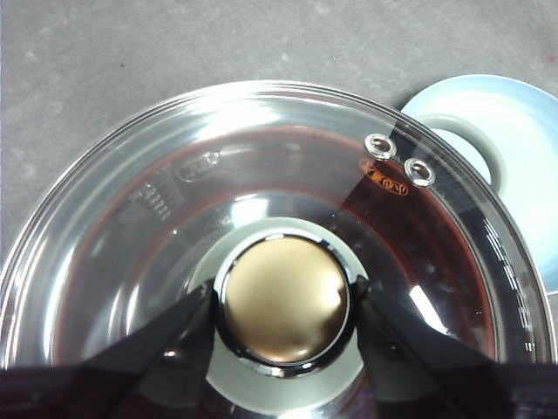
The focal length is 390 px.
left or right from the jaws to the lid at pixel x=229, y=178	Left
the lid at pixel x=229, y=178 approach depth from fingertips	3.1 inches
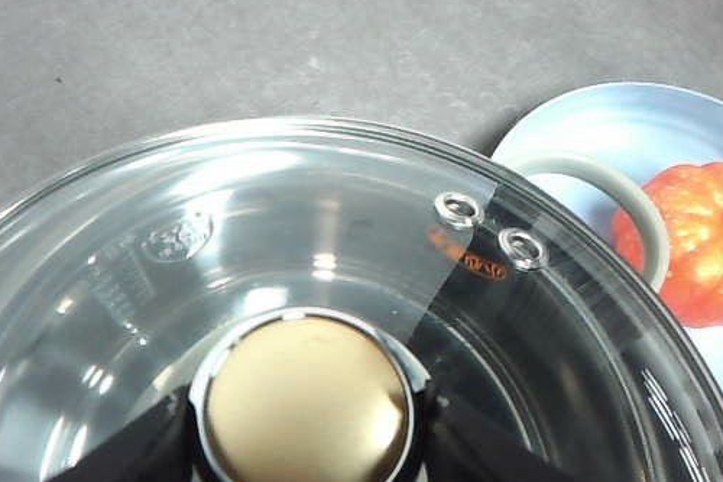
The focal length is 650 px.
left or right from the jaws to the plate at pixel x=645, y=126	Right
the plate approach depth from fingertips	11.0 inches
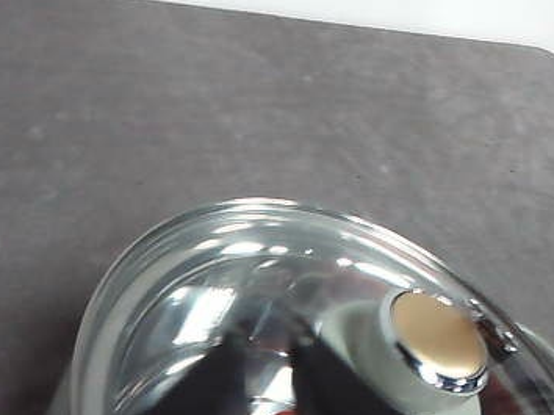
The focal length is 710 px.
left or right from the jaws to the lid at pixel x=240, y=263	Left
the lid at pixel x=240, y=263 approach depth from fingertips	7.8 inches
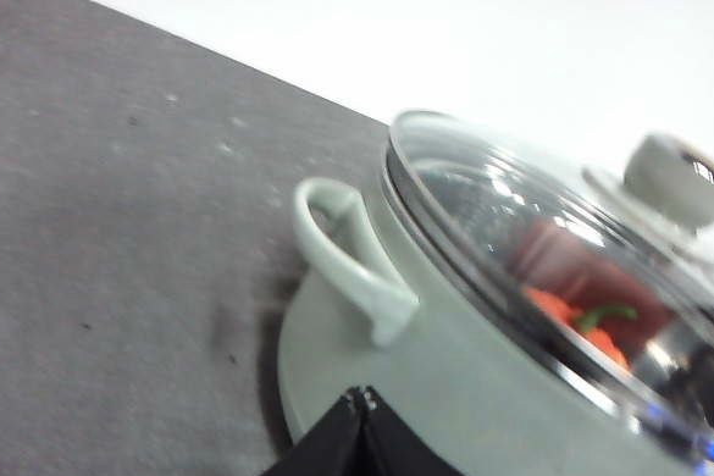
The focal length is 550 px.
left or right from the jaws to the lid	Right
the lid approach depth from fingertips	6.0 inches
